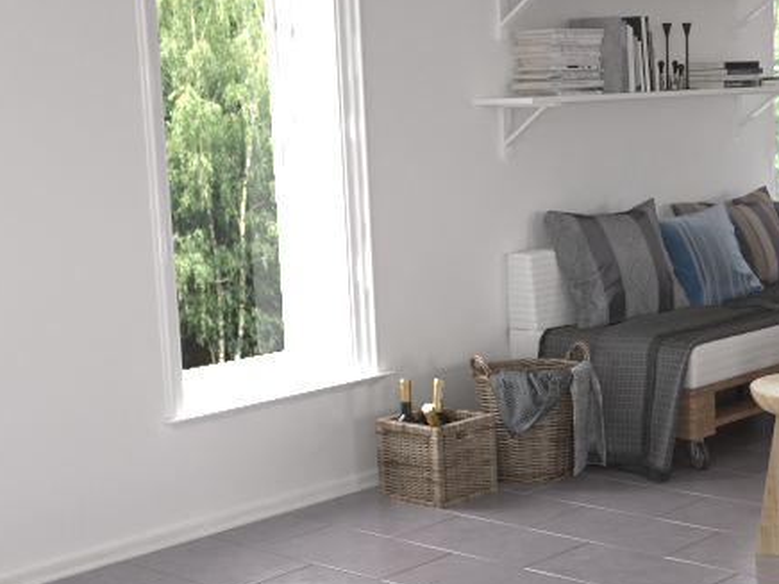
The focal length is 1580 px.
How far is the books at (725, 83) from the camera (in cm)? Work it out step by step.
Opposite edges: (689, 83), (760, 81)
True span ~ 29.1 cm
Span in pixels = sqrt((760 - 689)**2 + (83 - 81)**2) = 71 px
Distance from the camera = focal length * true span / span in pixels = 1580 * 29.1 / 71 = 647.6 cm
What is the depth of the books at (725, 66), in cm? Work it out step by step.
Opposite edges: (687, 67), (762, 66)
True span ~ 30.0 cm
Span in pixels = sqrt((762 - 687)**2 + (67 - 66)**2) = 75 px
Distance from the camera = focal length * true span / span in pixels = 1580 * 30.0 / 75 = 632.0 cm
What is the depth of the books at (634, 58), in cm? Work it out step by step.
Opposite edges: (631, 15), (641, 92)
True span ~ 28.6 cm
Span in pixels = sqrt((641 - 631)**2 + (92 - 15)**2) = 78 px
Distance from the camera = focal length * true span / span in pixels = 1580 * 28.6 / 78 = 579.3 cm
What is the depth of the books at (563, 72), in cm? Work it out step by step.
Opposite edges: (516, 73), (601, 71)
True span ~ 30.3 cm
Span in pixels = sqrt((601 - 516)**2 + (73 - 71)**2) = 85 px
Distance from the camera = focal length * true span / span in pixels = 1580 * 30.3 / 85 = 563.2 cm
